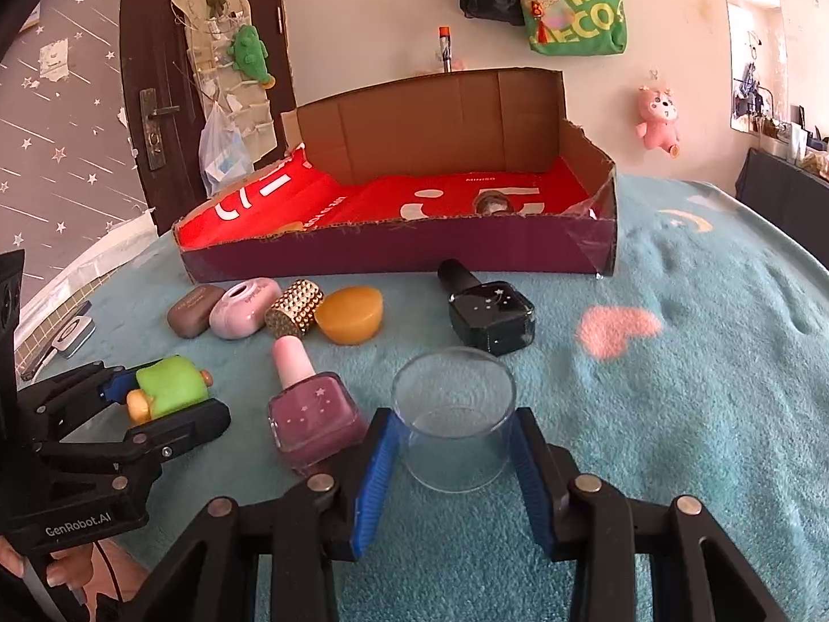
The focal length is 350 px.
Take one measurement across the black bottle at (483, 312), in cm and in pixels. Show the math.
Physical size: about 4.5 cm
Edges: (448, 297), (534, 334)
Apparent size = sqrt((534 - 448)^2 + (334 - 297)^2) = 94 px
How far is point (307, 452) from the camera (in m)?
0.11
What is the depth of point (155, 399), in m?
0.11
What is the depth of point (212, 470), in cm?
11.7
